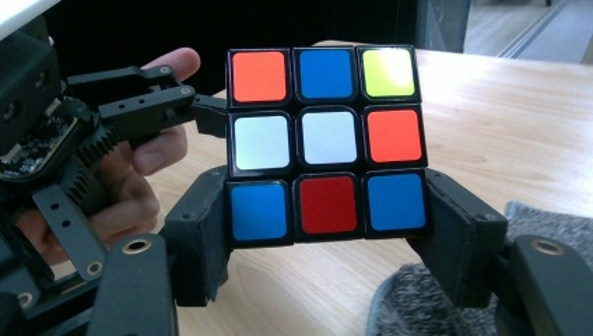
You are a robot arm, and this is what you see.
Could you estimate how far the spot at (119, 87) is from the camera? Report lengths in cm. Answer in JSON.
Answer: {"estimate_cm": 16.5}
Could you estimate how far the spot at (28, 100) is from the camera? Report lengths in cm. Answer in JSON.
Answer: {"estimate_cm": 11.9}
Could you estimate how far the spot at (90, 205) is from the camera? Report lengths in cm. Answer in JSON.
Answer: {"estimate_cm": 17.7}
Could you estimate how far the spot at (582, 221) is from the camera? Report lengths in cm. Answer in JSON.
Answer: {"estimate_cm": 21.5}
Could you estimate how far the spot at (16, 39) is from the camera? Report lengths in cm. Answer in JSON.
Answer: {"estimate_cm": 11.4}
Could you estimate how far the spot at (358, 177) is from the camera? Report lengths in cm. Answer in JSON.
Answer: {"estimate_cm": 8.8}
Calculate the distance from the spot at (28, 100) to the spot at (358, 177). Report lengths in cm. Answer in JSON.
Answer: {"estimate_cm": 13.0}
